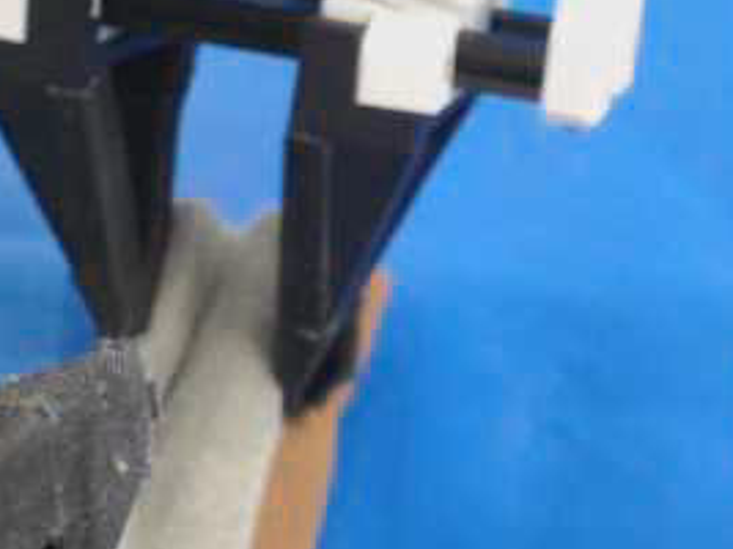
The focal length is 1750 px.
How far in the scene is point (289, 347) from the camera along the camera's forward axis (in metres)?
0.322

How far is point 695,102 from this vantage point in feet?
1.452

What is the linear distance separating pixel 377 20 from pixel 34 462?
15.9 centimetres

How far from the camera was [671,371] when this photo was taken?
398 millimetres

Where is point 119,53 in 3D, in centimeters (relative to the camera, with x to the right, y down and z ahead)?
(-4.4, -3.9, 31.2)

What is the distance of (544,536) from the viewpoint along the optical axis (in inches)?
14.82

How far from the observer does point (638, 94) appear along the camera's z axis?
0.445m

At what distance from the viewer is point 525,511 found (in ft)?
1.247

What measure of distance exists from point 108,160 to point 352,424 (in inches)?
4.15

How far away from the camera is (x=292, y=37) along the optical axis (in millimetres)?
294

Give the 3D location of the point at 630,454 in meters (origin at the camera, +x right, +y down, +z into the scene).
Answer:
(0.059, 0.040, 0.387)

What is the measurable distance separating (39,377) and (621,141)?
0.999 ft

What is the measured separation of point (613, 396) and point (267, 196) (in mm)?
100

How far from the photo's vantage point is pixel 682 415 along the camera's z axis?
1.286 ft

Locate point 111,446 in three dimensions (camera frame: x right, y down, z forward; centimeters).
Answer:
(-2.2, 1.5, 15.4)

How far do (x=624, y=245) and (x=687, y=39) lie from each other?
69mm

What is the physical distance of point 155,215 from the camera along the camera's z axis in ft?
1.119

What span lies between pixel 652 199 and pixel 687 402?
0.057m
